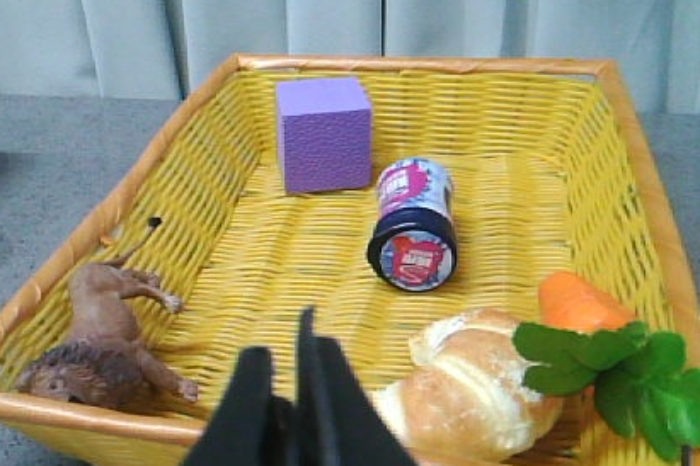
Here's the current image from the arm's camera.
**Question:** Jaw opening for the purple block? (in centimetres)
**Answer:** 6 cm

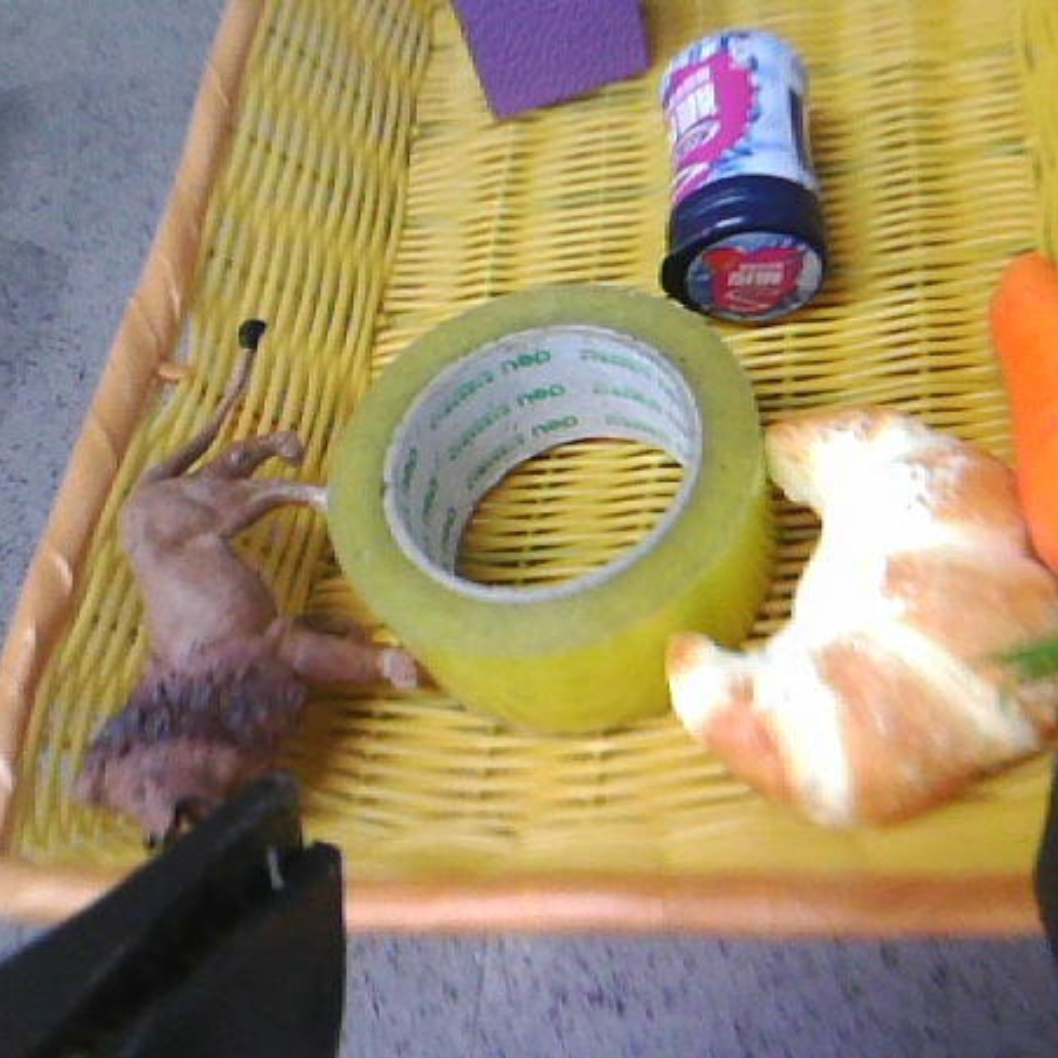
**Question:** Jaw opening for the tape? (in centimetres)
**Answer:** 11 cm

